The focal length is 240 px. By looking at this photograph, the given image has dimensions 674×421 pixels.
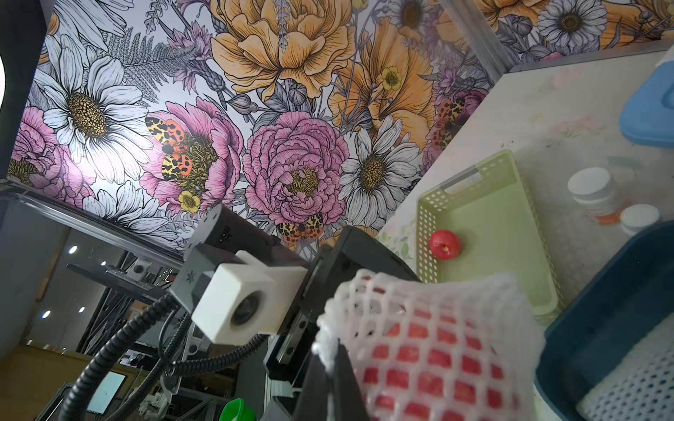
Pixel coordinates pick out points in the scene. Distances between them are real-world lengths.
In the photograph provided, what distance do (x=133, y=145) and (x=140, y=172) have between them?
0.212 feet

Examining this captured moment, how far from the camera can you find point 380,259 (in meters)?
0.162

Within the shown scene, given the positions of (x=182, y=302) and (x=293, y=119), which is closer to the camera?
(x=182, y=302)

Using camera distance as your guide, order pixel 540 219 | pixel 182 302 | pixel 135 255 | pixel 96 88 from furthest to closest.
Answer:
pixel 135 255 > pixel 96 88 > pixel 540 219 > pixel 182 302

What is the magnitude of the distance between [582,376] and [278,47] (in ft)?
2.608

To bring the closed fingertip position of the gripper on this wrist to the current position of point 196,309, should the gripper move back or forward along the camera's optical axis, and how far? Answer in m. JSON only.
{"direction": "forward", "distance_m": 0.026}

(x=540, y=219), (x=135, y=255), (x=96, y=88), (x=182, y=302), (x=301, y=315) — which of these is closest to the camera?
(x=182, y=302)

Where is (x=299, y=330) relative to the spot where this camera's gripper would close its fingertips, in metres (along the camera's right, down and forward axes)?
(-0.025, 0.029, 0.089)

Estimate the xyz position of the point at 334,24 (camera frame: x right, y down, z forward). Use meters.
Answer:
(0.008, -0.460, 0.595)

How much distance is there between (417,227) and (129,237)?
790 millimetres

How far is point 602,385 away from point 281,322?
363 mm

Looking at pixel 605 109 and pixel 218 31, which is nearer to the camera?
pixel 605 109

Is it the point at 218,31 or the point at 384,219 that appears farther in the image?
the point at 384,219

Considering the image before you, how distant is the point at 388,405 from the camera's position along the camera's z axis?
8.6cm

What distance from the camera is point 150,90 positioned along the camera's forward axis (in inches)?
22.68

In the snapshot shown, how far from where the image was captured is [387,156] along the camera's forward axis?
2.453 ft

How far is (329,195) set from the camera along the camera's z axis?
0.763m

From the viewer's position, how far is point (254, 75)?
0.605 meters

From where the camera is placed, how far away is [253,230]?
21.7 cm

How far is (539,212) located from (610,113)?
0.196 metres

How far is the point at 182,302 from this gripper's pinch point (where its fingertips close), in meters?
0.085

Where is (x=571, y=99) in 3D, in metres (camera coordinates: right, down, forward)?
(0.487, -0.227, 0.477)

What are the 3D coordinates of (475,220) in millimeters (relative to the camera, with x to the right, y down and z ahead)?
(318, 1, 517)

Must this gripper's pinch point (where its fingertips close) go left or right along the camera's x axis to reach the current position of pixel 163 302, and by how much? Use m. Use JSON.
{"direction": "left", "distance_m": 0.104}

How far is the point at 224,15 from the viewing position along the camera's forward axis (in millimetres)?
550

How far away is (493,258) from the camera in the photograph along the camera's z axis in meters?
0.451

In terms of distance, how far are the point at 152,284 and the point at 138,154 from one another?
1.136 ft
